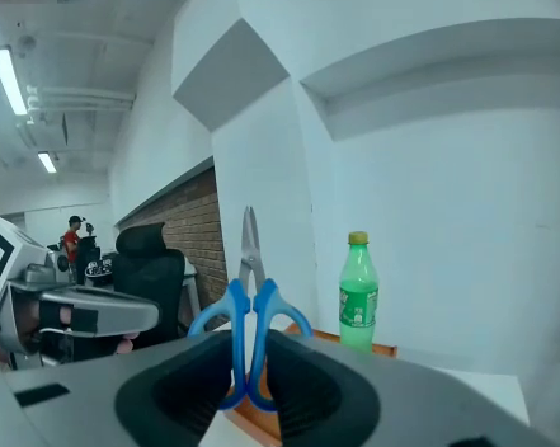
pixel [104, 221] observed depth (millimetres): 3363
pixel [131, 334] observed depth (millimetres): 133
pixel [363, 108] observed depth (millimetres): 538
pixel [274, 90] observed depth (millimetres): 504
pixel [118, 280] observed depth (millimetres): 786
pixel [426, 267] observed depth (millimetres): 478
